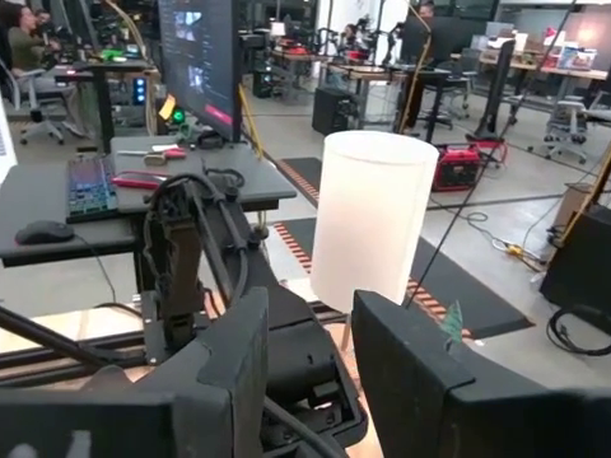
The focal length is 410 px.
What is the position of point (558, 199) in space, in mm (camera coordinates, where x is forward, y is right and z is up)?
(4076, 2378, 281)

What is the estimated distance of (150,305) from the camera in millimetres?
836

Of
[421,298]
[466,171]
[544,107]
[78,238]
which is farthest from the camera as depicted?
[544,107]

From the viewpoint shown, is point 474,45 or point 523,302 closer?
point 523,302

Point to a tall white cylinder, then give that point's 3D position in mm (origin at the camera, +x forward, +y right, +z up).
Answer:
(374, 216), at (569, 92, 16)

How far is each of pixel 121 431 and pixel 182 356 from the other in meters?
0.032

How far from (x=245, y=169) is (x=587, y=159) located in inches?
197.20

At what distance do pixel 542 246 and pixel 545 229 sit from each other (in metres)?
0.353

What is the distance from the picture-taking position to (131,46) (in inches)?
154.16

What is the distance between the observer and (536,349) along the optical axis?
2156 mm

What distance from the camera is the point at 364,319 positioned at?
9.7 centimetres

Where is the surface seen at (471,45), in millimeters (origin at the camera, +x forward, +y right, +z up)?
(5214, 2019, 2248)

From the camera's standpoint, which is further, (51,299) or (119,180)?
(51,299)

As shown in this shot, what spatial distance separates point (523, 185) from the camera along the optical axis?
173.52 inches

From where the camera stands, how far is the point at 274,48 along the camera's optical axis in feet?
18.966

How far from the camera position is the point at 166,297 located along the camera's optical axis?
25.45 inches

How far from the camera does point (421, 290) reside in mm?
2543

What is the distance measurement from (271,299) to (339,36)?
600.3 centimetres
